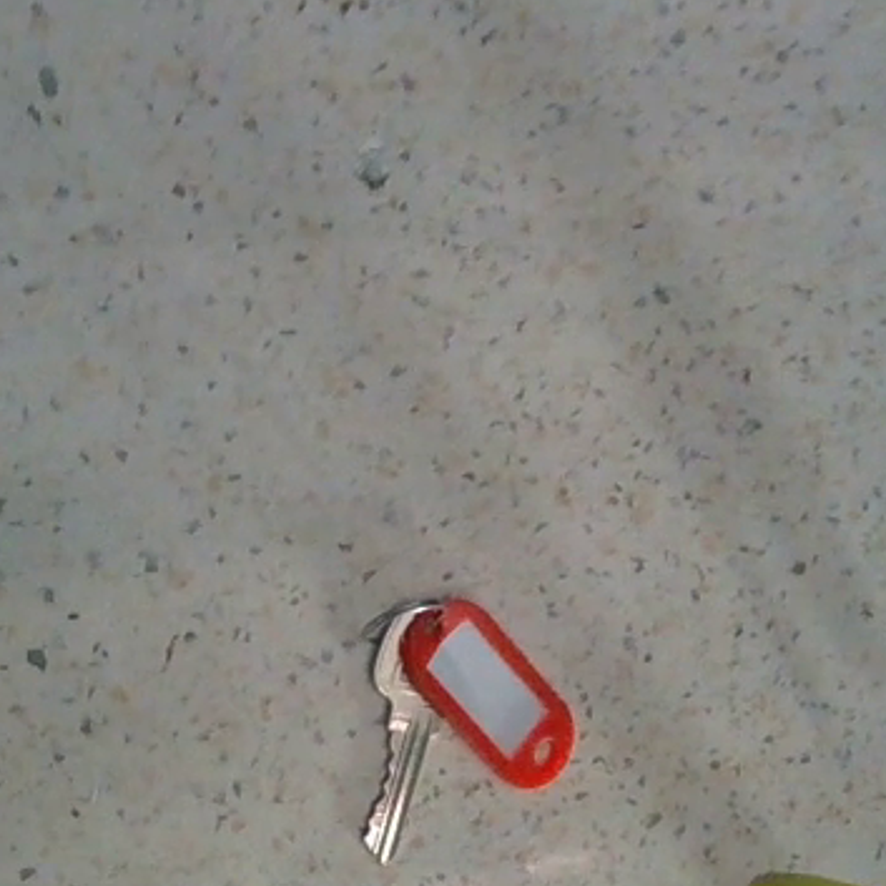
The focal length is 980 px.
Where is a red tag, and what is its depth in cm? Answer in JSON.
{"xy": [465, 663], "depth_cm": 20.5}
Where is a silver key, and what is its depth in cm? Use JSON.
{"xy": [410, 724], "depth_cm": 20.3}
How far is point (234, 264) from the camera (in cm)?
18.9
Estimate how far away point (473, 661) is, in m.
0.206
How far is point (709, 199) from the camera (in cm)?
22.2
